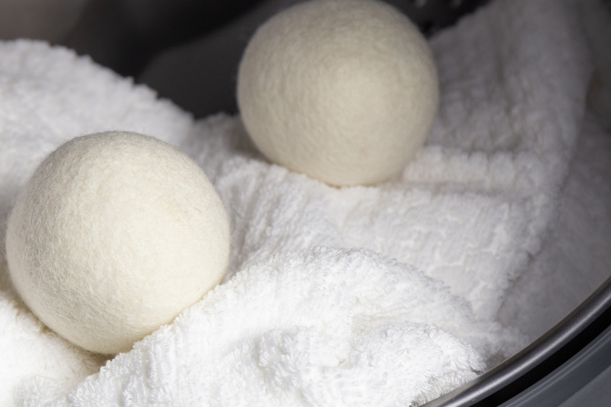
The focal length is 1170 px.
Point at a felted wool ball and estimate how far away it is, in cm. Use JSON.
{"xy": [116, 238], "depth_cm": 36.2}
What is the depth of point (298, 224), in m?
0.41
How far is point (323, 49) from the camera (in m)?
0.41
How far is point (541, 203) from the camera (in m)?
0.43
